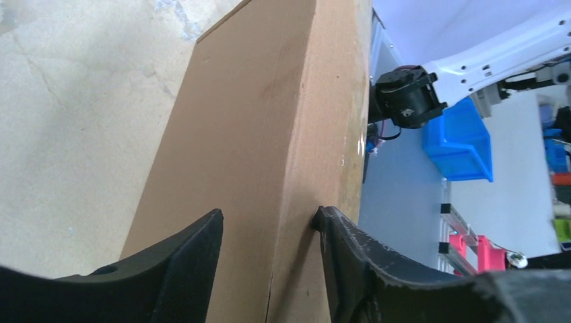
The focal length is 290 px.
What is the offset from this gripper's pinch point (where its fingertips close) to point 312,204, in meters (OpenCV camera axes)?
(0.020, -0.003, 0.005)

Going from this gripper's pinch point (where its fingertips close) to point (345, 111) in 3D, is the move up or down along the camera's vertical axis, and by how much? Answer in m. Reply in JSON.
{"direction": "up", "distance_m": 0.058}

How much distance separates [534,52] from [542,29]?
2.5 cm

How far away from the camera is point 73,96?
0.235m

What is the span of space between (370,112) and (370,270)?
42.6 centimetres

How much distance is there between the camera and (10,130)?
206mm

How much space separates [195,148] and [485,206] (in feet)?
9.231

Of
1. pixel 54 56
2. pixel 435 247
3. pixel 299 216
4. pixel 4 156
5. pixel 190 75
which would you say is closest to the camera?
pixel 299 216

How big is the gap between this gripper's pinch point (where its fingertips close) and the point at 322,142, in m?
0.049

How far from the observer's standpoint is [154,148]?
27.7 centimetres

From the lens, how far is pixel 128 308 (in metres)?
0.061

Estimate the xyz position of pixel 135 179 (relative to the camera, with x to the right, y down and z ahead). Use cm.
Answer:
(-14.0, 1.4, 26.2)

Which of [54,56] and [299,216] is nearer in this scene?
[299,216]

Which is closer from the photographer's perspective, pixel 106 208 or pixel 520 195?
pixel 106 208

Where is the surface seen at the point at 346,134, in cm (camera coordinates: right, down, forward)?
(3.6, -1.9, 18.5)

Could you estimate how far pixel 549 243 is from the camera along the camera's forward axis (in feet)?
7.045

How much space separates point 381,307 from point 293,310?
8.2cm

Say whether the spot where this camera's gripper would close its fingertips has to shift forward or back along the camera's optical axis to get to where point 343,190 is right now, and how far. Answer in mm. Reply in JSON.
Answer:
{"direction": "forward", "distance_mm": 27}

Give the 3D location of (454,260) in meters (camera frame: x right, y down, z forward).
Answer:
(0.444, 0.259, 0.773)

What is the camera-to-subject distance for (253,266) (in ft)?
0.458

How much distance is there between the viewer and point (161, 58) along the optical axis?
11.57 inches

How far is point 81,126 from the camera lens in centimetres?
23.7

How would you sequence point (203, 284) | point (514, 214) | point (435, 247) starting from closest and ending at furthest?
point (203, 284) → point (435, 247) → point (514, 214)

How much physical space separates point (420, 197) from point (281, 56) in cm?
64.2

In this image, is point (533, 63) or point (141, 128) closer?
point (141, 128)

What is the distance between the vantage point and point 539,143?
8.202 feet

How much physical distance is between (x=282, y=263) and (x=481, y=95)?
1.461 meters
